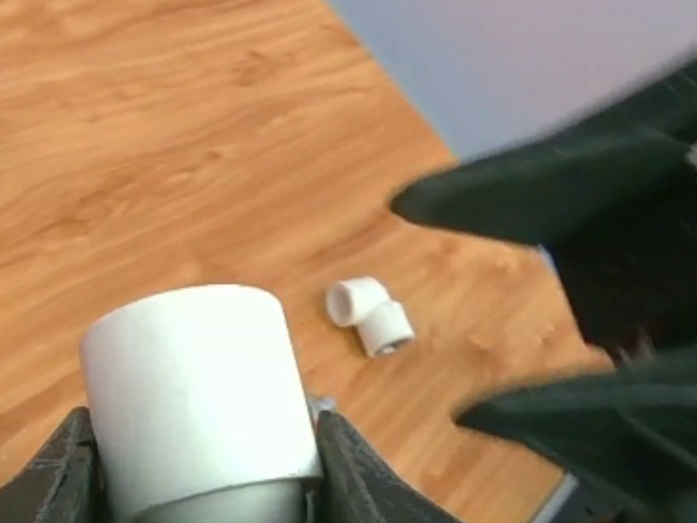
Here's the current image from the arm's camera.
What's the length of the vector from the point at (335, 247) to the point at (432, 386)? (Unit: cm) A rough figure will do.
13 cm
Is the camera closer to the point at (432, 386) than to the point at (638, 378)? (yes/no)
no
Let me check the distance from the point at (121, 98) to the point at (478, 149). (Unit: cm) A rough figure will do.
40 cm
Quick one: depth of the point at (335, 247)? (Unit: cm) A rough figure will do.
67 cm
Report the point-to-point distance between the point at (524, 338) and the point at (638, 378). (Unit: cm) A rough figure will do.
56 cm
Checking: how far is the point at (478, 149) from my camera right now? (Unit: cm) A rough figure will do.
89 cm
